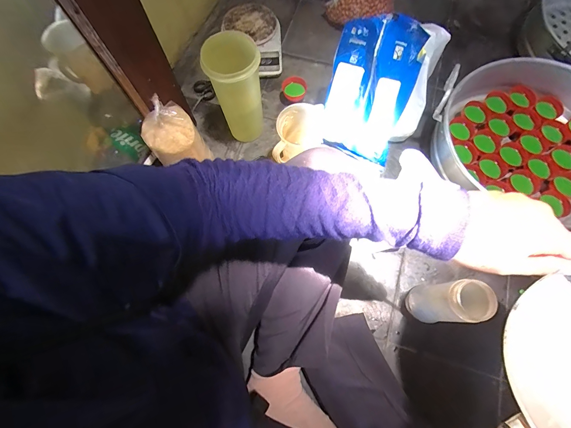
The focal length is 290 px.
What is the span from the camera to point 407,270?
1.880ft

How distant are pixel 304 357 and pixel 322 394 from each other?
0.067m

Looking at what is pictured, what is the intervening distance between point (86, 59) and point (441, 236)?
77.5cm

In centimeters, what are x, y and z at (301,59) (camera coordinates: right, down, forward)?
(3.9, -37.9, 72.0)

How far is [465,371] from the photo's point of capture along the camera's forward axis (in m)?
0.507

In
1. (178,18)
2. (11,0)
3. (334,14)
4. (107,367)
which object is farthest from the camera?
(178,18)

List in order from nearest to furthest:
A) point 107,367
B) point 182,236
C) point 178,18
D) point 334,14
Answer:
point 107,367 → point 182,236 → point 334,14 → point 178,18

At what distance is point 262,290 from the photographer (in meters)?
0.430

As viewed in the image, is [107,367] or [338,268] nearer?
[107,367]

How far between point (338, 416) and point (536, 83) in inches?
29.94

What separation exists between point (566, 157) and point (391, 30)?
0.449 metres

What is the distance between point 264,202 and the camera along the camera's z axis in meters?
0.260

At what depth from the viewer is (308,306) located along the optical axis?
0.437 metres

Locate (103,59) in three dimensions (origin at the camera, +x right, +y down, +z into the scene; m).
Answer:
(-0.262, -0.222, 0.423)

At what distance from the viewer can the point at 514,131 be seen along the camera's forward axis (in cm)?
61.9

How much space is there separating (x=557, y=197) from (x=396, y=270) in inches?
13.31

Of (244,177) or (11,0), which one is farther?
(11,0)

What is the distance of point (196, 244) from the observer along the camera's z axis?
270 millimetres

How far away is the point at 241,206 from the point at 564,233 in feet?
0.838

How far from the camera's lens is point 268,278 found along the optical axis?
1.392ft

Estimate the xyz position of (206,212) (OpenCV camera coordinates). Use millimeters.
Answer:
(-71, -1, 264)

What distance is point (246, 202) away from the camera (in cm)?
26.3

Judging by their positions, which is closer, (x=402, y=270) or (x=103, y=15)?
(x=103, y=15)
